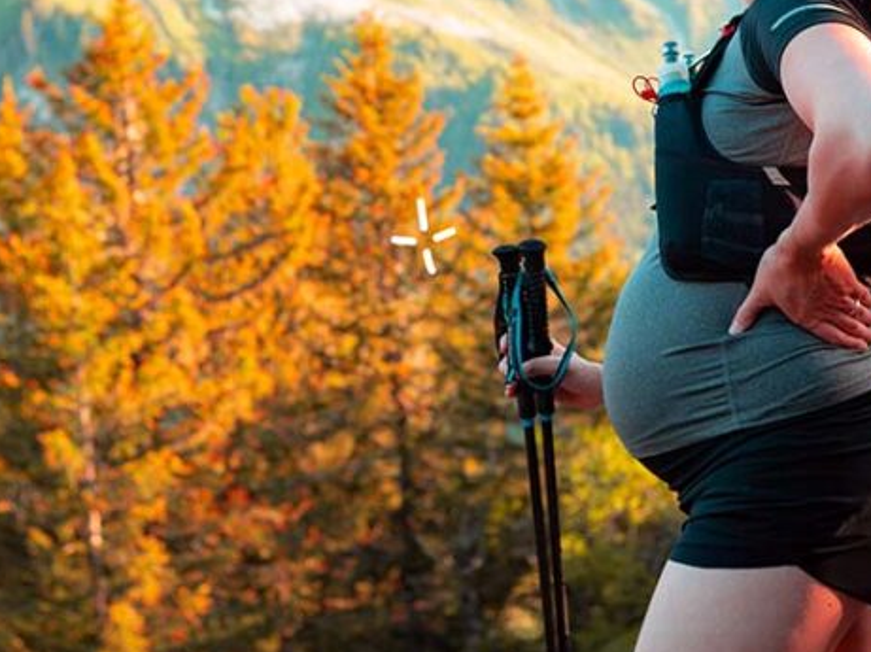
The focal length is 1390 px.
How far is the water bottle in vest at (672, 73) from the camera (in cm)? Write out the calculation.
Endpoints: (672, 40), (672, 96)
Real span ≈ 10.3 cm
Span in the image = 96 - 40 = 56 px
Depth = focal length × real span / span in the image = 1390 × 10.3 / 56 = 255.7 cm
